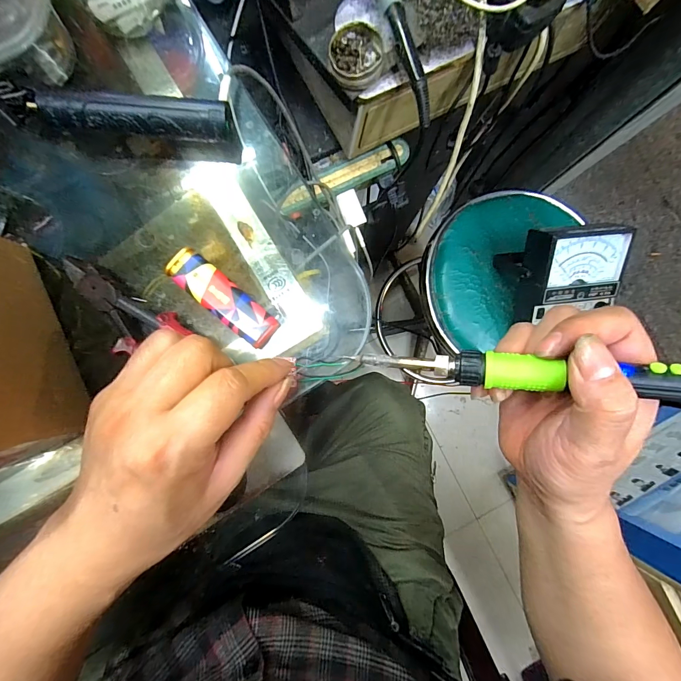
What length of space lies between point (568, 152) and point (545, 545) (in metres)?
0.621

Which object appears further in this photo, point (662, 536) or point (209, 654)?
point (662, 536)

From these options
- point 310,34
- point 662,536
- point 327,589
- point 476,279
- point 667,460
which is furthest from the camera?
point 667,460

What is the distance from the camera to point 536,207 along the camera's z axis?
1.782ft

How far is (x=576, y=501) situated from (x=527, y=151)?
0.702 meters

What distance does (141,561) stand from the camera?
0.589ft

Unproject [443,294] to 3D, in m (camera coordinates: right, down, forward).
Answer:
(0.158, -0.071, 0.531)

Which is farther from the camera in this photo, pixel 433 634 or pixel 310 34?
pixel 433 634

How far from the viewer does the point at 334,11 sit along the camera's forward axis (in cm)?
30.1

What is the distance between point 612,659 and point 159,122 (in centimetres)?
50.2

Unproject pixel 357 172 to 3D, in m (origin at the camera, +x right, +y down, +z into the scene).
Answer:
(0.020, -0.198, 0.410)

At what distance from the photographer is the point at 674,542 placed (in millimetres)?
562

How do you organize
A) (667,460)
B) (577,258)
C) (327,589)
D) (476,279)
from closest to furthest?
1. (327,589)
2. (577,258)
3. (476,279)
4. (667,460)

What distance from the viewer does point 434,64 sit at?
0.310 metres

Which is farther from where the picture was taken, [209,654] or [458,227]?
[458,227]

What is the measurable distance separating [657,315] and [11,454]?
1617 millimetres

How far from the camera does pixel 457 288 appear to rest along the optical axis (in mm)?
526

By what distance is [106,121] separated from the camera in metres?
0.224

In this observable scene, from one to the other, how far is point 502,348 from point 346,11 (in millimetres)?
322

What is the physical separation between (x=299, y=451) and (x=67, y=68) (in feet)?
1.170

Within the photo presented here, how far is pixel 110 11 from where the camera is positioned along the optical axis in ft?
0.773

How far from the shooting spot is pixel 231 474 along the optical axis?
19.5 centimetres

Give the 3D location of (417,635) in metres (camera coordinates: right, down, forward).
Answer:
(0.088, 0.337, 0.395)
